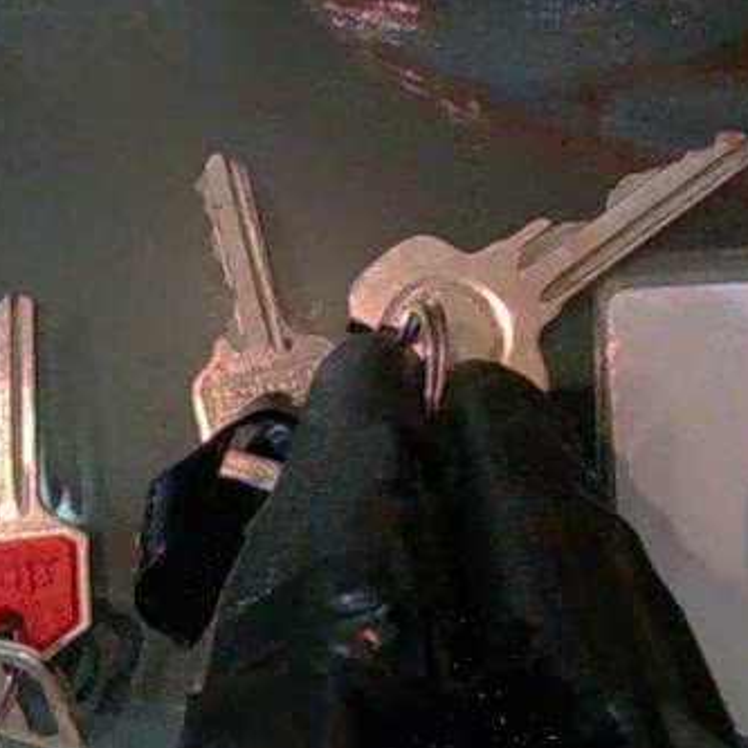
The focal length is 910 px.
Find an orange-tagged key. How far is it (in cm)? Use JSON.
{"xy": [10, 569], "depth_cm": 11.7}
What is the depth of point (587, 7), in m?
0.125
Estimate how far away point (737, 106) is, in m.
0.116
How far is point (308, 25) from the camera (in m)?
0.134
